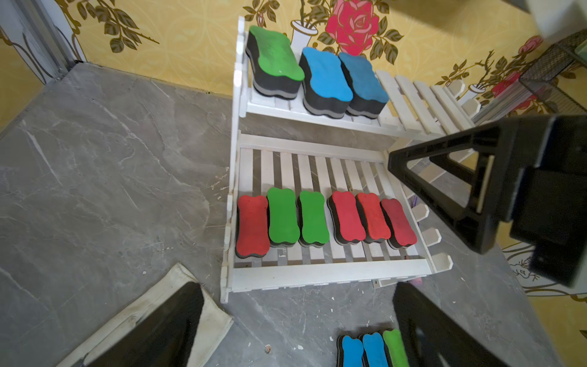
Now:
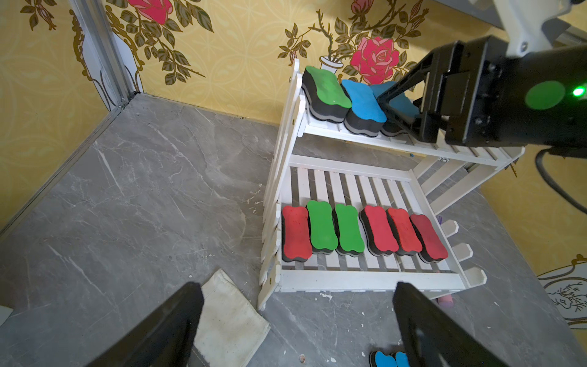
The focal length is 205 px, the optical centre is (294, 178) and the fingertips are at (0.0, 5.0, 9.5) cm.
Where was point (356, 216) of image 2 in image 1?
[323, 203]
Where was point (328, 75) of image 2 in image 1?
[280, 39]
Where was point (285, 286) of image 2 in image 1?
[236, 287]
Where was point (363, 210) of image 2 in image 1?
[331, 196]
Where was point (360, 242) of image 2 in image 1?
[325, 233]
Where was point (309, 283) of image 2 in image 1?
[265, 281]
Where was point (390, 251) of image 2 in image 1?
[357, 240]
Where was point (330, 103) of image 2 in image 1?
[275, 73]
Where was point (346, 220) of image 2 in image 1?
[311, 209]
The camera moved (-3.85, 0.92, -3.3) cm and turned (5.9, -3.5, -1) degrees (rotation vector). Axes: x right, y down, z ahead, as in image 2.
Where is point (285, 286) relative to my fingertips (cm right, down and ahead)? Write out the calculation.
Match in image 1: (236, 287)
Lens distortion: small
Corrected for the turn = (236, 287) rotated by (-5.9, 3.5, 1) degrees = (244, 313)
Disparity in x = 244 - 285 = -41 px
Pixels from centre = 244 - 294 = -50 px
Depth = (focal length · move right - pixels from centre · move ahead) / disparity = (205 · (-3.85) - (-50) · (-3.3)) / (-41) = (-789.25 - 165) / (-41) = -954.25 / (-41) = 23.3 cm
Right of the camera ≈ -1.1 cm
Down from the camera ≈ 11.6 cm
From the fingertips = (right, down, depth) - fingertips = (-1.1, 11.6, 23.3) - (0.0, 5.0, 9.5) = (-1.1, 6.6, 13.8) cm
Between the fingers? no
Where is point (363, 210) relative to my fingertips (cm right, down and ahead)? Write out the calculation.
Match in image 1: (331, 196)
Lens distortion: small
Corrected for the turn = (331, 196) rotated by (-5.9, 3.5, 1) degrees = (344, 219)
Disparity in x = 344 - 363 = -19 px
Pixels from centre = 344 - 294 = 50 px
Depth = (focal length · move right - pixels from centre · move ahead) / disparity = (205 · (-3.85) - 50 · (-3.3)) / (-19) = (-789.25 - (-165)) / (-19) = -624.25 / (-19) = 32.9 cm
Right of the camera ≈ 11.1 cm
Down from the camera ≈ 4.8 cm
From the fingertips = (right, down, depth) - fingertips = (11.1, 4.8, 32.9) - (0.0, 5.0, 9.5) = (11.1, -0.2, 23.4) cm
Between the fingers? no
